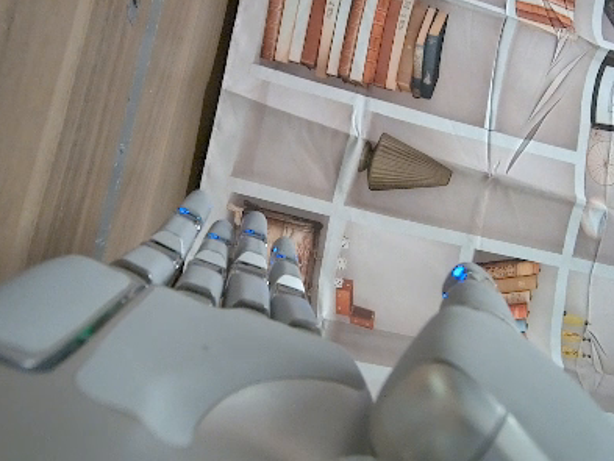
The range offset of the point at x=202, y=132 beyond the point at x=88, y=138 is twenty-five centimetres.
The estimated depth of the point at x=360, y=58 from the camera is forty-nine centimetres.
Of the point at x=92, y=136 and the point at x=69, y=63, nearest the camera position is the point at x=69, y=63.
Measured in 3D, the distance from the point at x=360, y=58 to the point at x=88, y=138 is forty centimetres.
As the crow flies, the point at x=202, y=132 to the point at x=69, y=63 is twenty-nine centimetres.
